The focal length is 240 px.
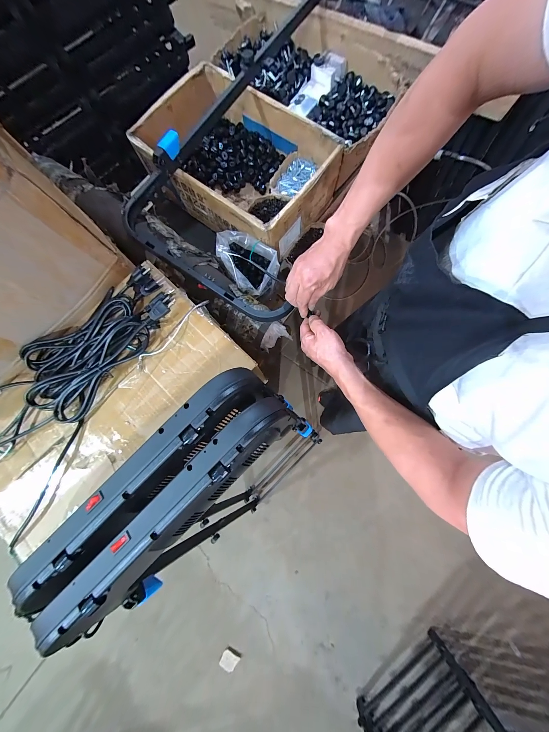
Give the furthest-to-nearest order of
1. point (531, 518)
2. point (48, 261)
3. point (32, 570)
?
point (48, 261) → point (32, 570) → point (531, 518)

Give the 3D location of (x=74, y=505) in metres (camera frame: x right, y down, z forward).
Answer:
(-0.363, 0.253, 0.440)

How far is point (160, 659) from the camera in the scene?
1163mm

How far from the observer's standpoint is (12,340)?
45.1 cm

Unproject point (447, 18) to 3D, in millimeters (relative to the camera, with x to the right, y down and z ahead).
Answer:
(482, -967, 676)

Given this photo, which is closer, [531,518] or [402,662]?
[531,518]

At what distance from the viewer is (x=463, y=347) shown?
0.781 ft

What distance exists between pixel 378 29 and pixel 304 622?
229.5 cm

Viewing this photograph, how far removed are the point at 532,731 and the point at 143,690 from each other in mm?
1754

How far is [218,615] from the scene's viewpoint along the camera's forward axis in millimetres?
1190

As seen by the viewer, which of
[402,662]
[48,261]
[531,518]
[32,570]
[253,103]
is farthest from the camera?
[402,662]

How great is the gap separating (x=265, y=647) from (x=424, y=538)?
96.2 centimetres

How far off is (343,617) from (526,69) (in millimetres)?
1758

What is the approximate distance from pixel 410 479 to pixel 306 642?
57.03 inches

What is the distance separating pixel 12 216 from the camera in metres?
0.349

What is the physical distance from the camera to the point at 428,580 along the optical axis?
123.8 centimetres

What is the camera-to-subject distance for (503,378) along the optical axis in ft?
0.692

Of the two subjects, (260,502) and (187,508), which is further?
(260,502)

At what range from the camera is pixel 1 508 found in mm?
439

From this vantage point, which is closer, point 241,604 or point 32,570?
point 32,570

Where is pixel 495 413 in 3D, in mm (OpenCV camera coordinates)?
(197, 43, 217)

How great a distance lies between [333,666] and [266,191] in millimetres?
2062

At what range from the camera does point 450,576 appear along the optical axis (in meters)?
1.239
